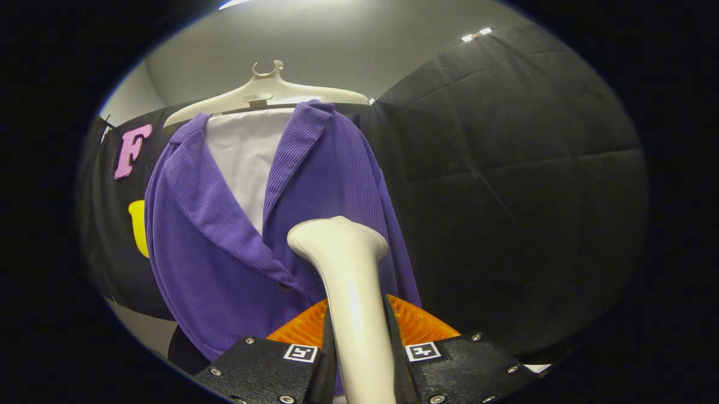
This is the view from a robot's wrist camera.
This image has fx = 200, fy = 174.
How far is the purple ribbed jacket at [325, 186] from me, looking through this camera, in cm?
19 centimetres.

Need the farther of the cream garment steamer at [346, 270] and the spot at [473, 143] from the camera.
The spot at [473, 143].

